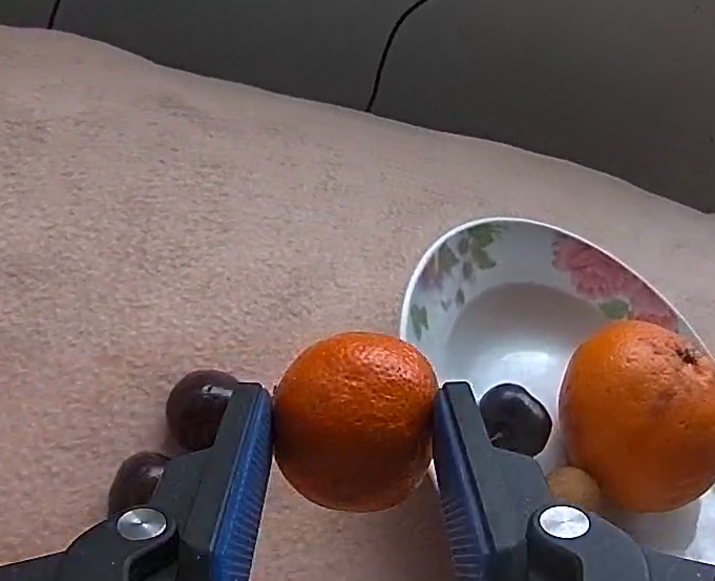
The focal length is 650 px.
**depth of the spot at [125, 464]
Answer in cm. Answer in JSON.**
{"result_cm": 15.3}

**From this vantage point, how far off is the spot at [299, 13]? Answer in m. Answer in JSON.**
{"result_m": 0.416}

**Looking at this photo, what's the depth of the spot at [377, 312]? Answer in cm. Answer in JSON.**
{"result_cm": 24.7}

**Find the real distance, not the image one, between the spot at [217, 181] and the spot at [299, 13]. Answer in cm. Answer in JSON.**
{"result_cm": 22.0}

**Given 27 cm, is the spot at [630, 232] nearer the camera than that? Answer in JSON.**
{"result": false}

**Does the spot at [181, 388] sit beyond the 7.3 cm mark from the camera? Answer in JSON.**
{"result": true}

